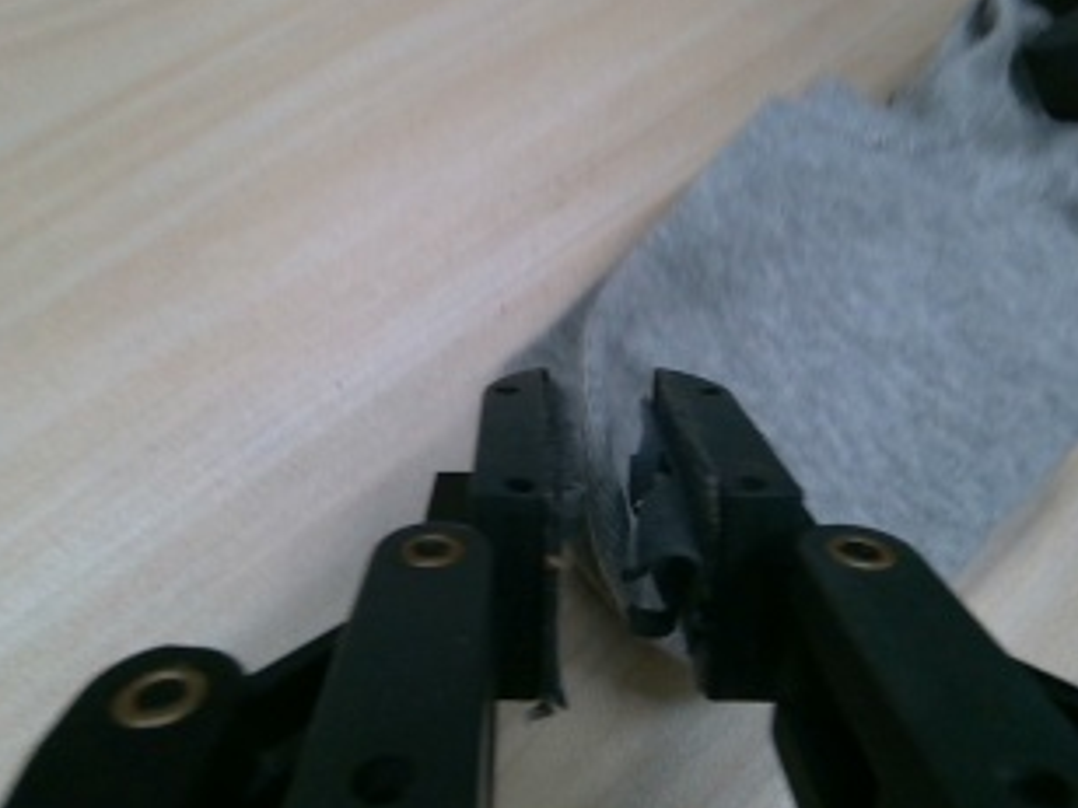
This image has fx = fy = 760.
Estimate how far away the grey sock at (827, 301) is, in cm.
14.4
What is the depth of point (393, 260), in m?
0.151
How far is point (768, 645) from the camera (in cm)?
7.8
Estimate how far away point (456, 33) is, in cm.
18.3
